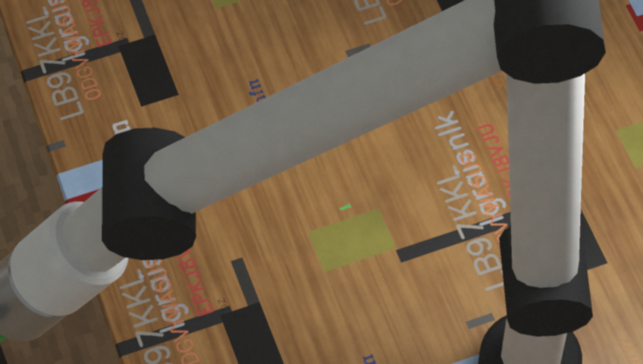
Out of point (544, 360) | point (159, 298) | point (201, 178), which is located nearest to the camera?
point (201, 178)

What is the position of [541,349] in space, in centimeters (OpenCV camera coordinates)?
(15.6, 11.9, 140.8)

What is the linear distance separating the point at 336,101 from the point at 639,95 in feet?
1.807

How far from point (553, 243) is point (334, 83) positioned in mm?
218

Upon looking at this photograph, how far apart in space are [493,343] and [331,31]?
12.85 inches

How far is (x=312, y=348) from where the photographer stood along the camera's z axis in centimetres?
151.0

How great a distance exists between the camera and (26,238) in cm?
130.4

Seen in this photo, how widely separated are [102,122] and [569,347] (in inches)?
16.71

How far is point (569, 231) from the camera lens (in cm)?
126.2

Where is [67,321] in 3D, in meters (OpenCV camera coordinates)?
(-0.311, 0.170, 2.426)

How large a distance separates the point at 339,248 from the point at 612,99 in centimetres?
26.0

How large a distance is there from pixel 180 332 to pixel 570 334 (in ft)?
0.970

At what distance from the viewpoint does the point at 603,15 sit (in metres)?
1.656

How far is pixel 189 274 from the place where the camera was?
1.543m

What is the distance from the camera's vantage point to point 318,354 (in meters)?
1.508

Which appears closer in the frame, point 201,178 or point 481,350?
point 201,178

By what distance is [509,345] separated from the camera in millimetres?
1426

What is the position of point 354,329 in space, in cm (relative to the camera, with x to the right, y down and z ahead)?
(2.5, 11.3, 151.8)

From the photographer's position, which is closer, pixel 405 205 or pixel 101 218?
pixel 101 218

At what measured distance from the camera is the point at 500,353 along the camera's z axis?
1.468 m

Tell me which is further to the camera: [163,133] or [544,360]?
[544,360]

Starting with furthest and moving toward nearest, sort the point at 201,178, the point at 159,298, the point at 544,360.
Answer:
the point at 159,298 > the point at 544,360 > the point at 201,178

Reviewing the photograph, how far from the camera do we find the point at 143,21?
5.447 feet
